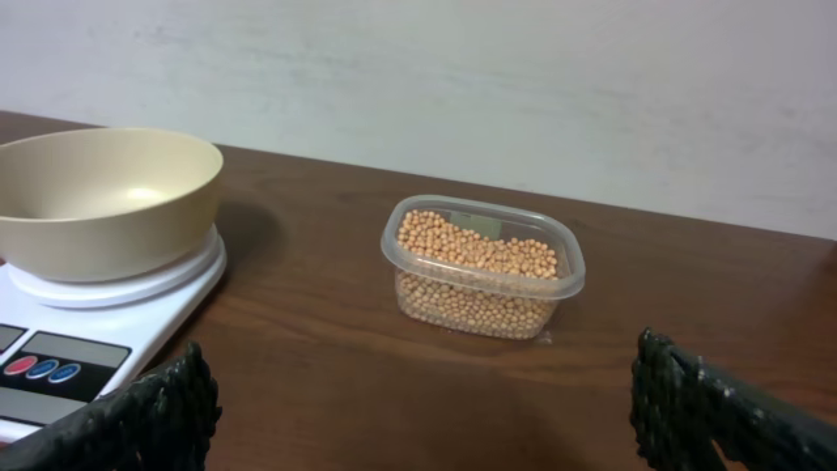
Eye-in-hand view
1. Are the gripper fingertips closer than 7 inches to the white scale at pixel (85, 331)? True or false?
false
2. Fingertips to the bowl at pixel (109, 190): how far? Round it.
about 15 inches
